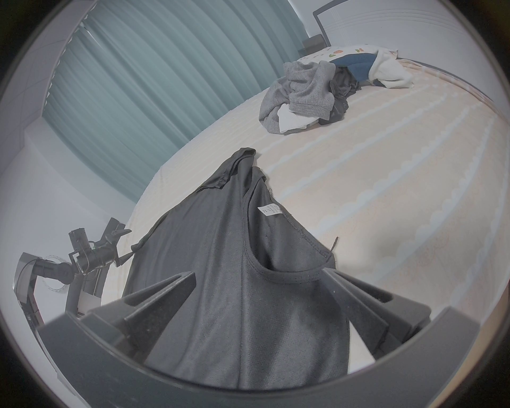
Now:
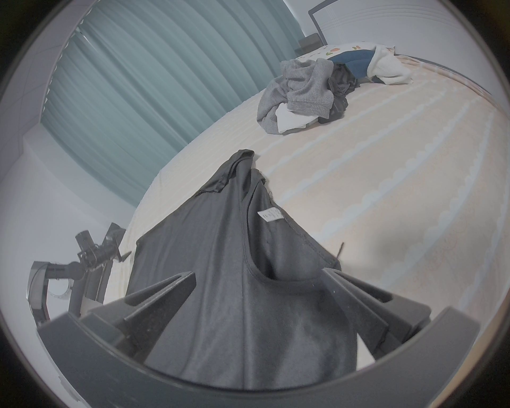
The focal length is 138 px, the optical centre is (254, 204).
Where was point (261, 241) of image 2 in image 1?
[260, 235]
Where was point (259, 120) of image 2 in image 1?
[261, 120]
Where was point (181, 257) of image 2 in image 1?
[182, 250]
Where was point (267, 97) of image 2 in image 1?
[269, 97]
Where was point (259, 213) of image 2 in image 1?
[259, 208]
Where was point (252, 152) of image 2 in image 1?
[253, 150]
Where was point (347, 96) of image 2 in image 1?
[347, 99]
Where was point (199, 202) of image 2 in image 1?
[200, 197]
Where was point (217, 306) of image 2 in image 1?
[216, 296]
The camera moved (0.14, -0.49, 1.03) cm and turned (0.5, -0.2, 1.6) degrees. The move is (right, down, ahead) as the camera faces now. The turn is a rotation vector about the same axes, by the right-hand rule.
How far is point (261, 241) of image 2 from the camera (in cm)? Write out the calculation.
In image 1: (260, 235)
Lens distortion: small
With the camera's turn undone = (260, 235) rotated by (-0.5, 0.2, -1.6) degrees = (261, 236)
Parallax in y = 236 - 241 = -5 px, too small to triangulate
Depth ~ 17.0 cm
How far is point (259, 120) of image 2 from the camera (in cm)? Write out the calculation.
In image 1: (261, 120)
Lens distortion: too large to triangulate
Depth ~ 38.5 cm
